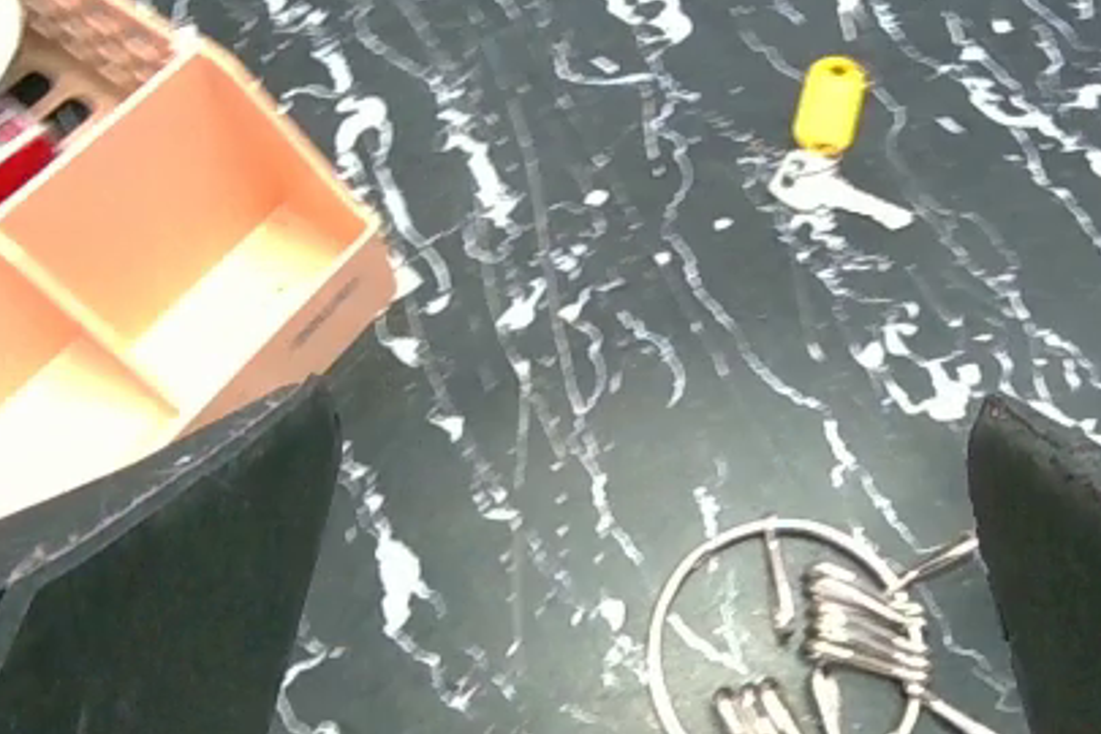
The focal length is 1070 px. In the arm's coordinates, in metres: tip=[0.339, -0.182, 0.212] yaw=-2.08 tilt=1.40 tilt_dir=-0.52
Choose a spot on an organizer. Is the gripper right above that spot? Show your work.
Organizer: at (186, 265)
Where the gripper would land: (639, 670)
Gap right in the image: about -0.160 m
Gap up in the image: about 0.129 m
Image right, in the arm's axes = (cos(yaw), sin(yaw)) = (cos(-2.08), sin(-2.08)) = (-0.487, -0.873)
Image up, in the arm's axes = (-sin(yaw), cos(yaw)) = (0.873, -0.487)
Move = gap right * image right + gap up * image up = -0.160 * (-0.487, -0.873) + 0.129 * (0.873, -0.487) = (0.191, 0.077) m
Goal = tip + move = (0.339, -0.182) + (0.191, 0.077) = (0.530, -0.105) m
Distance to move = sqrt(0.191^2 + 0.077^2) = 0.206 m
Lined up (within 0.02 m)? 0.206 >= 0.02, so no
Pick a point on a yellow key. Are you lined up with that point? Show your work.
Yellow key: at (833, 88)
Where the gripper would land: (639, 670)
Gap right in the image: about 0.073 m
Gap up in the image: about 0.217 m
Image right, in the arm's axes = (cos(yaw), sin(yaw)) = (cos(-2.08), sin(-2.08)) = (-0.487, -0.873)
Image up, in the arm's axes = (-sin(yaw), cos(yaw)) = (0.873, -0.487)
Move = gap right * image right + gap up * image up = 0.073 * (-0.487, -0.873) + 0.217 * (0.873, -0.487) = (0.154, -0.169) m
Goal = tip + move = (0.339, -0.182) + (0.154, -0.169) = (0.493, -0.351) m
Distance to move = sqrt(0.154^2 + (-0.169)^2) = 0.229 m
Lined up (within 0.02 m)? 0.229 >= 0.02, so no
